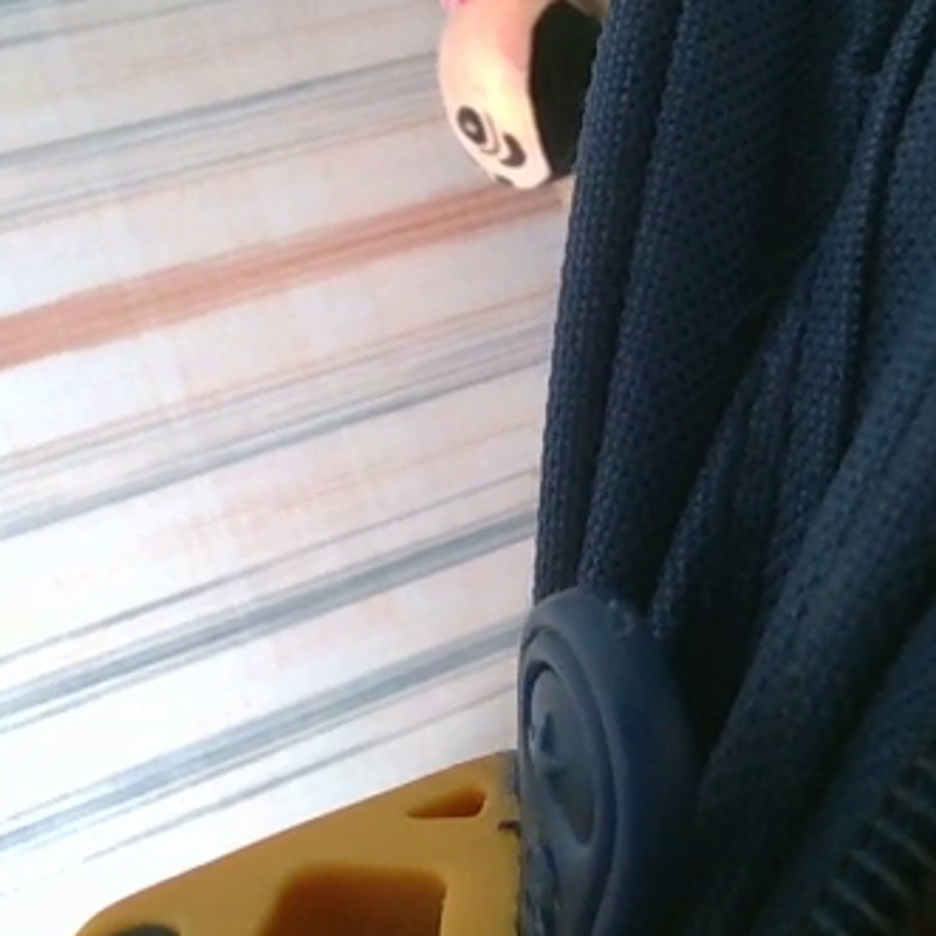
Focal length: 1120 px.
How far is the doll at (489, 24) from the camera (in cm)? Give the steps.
Real size ≈ 7.0 cm
Endpoints: (443, 34), (576, 6)
Size in pixels = √((576 - 443)² + (34 - 6)²) = 136 px
Distance = focal length · real size / size in pixels = 1120 · 7.0 / 136 = 57.6 cm
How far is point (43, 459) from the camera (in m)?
0.714
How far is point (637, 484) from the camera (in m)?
0.068
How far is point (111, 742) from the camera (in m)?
0.706
